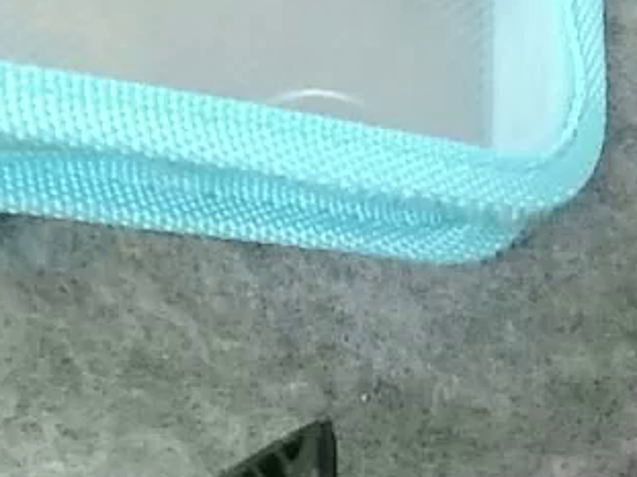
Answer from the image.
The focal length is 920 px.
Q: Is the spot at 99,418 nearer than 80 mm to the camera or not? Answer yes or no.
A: no
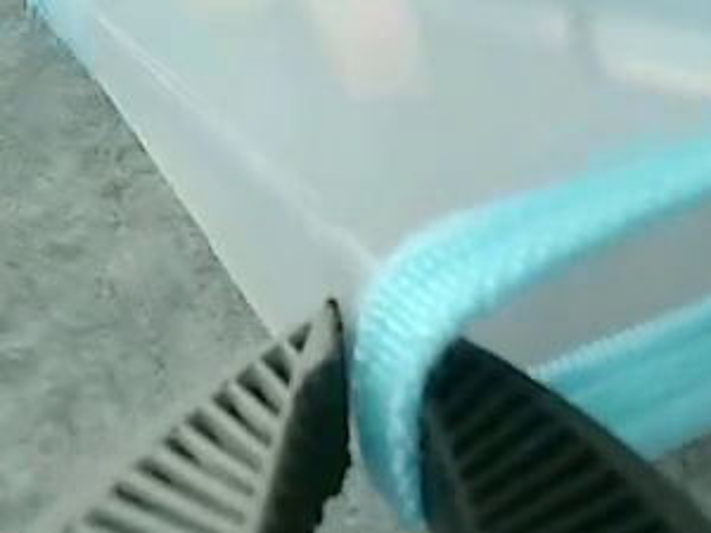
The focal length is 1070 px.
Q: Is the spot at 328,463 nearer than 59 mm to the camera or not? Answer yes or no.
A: no
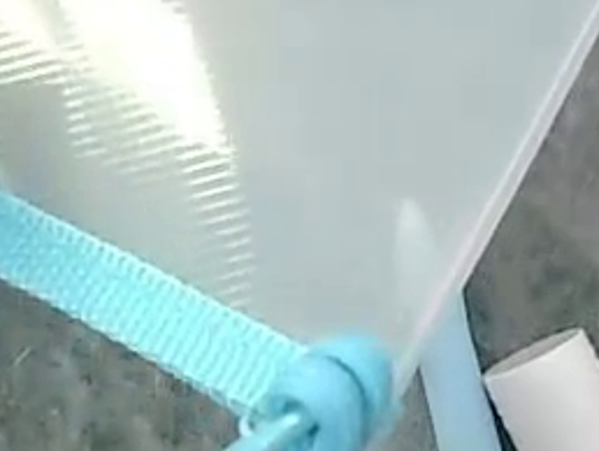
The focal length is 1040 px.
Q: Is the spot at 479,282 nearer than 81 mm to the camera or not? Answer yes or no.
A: no
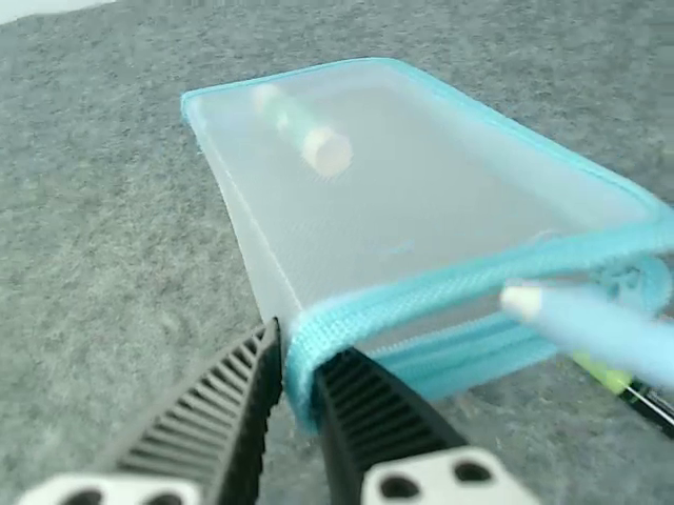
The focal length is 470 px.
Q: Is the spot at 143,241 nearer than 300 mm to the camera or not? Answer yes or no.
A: yes
